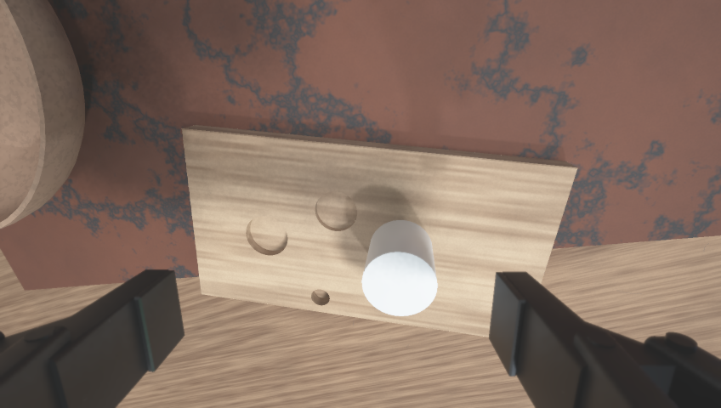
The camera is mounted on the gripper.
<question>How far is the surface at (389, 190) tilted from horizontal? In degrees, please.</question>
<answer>0°</answer>
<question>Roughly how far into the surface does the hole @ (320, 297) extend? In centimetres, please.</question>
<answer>0.7cm</answer>
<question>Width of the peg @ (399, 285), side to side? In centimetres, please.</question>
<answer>3.1cm</answer>
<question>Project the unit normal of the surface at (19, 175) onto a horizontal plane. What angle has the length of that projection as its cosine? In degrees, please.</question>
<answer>53°</answer>
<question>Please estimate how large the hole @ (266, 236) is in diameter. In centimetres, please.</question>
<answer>2.3cm</answer>
